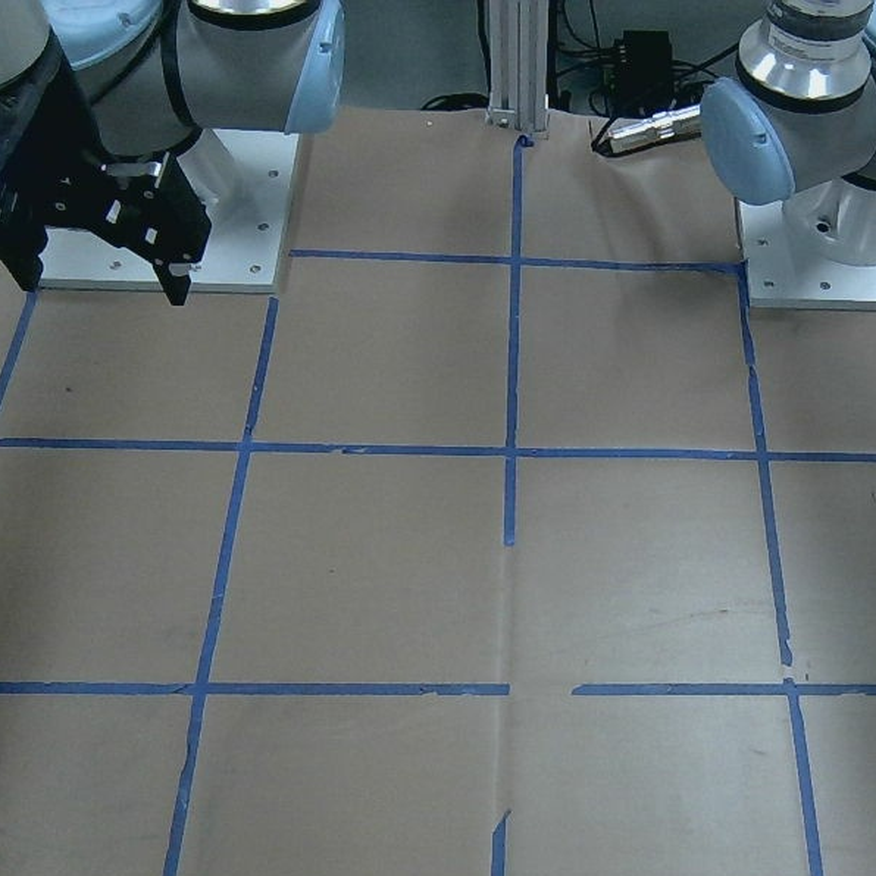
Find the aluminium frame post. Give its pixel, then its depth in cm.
(516, 30), 108.9 cm
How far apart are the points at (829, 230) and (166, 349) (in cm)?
69.1
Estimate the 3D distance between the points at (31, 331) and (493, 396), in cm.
46.5
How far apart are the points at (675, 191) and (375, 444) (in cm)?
46.0
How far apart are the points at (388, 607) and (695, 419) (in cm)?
34.8
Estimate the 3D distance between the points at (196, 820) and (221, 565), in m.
0.224
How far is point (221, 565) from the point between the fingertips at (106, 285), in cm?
32.4
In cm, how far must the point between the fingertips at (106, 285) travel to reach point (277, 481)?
32.9
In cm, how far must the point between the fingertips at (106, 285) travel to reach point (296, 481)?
33.3
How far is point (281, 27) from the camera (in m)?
0.886
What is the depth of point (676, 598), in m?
0.900
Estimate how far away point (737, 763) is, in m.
0.831
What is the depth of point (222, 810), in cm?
79.4
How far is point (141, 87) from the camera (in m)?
0.919
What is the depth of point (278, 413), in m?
0.982
